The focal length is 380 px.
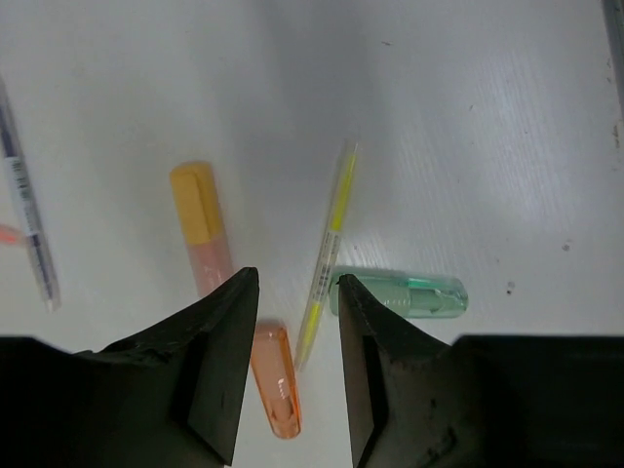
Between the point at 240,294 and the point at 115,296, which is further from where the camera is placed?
the point at 115,296

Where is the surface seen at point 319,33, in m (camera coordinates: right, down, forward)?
(0.004, -0.111, 0.207)

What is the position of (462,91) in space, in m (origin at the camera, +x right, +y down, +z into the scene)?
(0.084, -0.081, 0.212)

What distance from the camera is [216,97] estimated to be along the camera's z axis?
21.8cm

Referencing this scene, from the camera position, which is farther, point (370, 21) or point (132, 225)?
point (132, 225)

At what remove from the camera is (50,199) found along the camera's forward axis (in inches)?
9.40

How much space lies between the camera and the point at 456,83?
0.211m

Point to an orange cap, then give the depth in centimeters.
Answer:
[200,229], 22.4 centimeters

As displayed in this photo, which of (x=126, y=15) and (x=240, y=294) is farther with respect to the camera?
(x=126, y=15)

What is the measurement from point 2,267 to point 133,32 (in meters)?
0.176

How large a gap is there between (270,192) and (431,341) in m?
0.165

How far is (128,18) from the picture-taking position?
21.0 cm

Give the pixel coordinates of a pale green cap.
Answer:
[400,292]

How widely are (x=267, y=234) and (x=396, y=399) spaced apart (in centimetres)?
19.2

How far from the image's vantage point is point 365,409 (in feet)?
0.261

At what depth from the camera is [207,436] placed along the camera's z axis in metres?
0.083

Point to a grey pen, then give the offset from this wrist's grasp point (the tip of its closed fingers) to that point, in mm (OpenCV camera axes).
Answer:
(24, 205), offset (-175, -37, 89)

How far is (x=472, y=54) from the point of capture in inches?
8.14

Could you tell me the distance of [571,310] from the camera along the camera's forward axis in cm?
24.2

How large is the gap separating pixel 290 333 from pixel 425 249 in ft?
0.339

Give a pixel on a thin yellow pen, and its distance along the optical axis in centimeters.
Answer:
[327, 249], 23.8 centimeters
